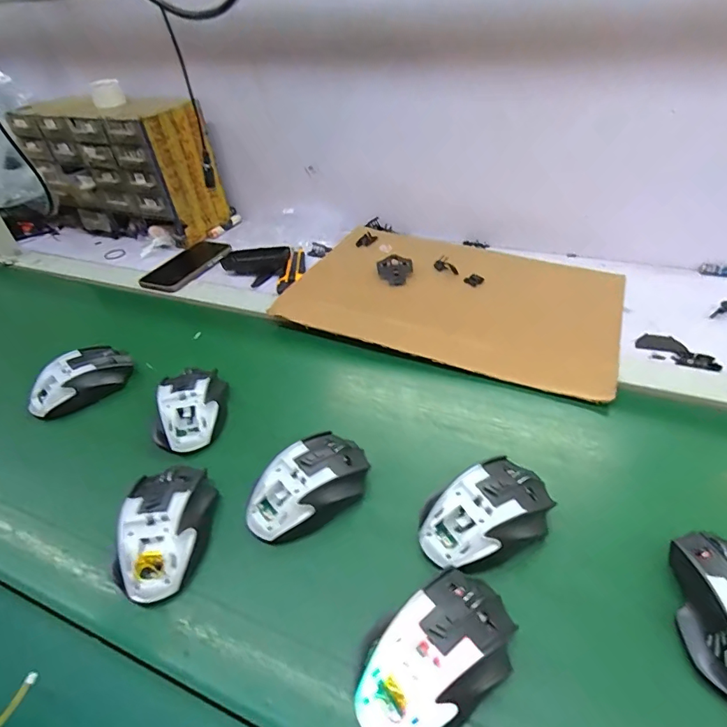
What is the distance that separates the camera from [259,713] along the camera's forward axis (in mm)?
291

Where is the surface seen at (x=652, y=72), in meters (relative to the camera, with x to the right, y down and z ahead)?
(0.382, -0.386, 0.590)

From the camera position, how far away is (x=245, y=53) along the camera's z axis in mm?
718

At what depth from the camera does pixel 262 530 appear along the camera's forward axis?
1.249 ft

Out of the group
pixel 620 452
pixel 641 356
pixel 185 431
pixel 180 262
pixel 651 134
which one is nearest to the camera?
pixel 620 452

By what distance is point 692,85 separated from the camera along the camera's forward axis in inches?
22.69

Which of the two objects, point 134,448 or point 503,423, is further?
point 134,448

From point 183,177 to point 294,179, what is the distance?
0.990 feet

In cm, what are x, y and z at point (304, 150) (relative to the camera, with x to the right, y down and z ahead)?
(-13.1, -47.1, 98.6)

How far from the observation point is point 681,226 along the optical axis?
65.0cm

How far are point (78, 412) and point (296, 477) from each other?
1.052ft

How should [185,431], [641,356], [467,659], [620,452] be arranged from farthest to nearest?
[641,356] → [185,431] → [620,452] → [467,659]

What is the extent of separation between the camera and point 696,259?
2.143ft

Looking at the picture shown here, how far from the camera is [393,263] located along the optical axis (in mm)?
685

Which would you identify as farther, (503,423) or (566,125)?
(566,125)

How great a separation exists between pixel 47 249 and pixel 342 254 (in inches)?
26.81

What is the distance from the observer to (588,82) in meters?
0.632

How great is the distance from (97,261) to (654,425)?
3.137 ft

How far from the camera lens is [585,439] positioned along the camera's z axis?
440mm

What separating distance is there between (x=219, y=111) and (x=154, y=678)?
0.858 meters

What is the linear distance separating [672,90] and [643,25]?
3.50 inches

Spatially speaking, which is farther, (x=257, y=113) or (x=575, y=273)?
(x=257, y=113)

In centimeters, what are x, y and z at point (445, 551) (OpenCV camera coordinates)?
(6.5, 14.9, 35.1)
